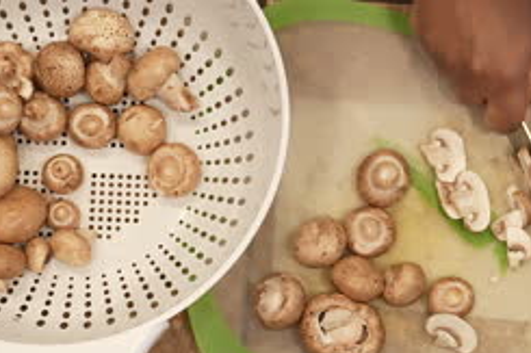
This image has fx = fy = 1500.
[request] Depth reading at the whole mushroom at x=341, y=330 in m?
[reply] 0.913 meters
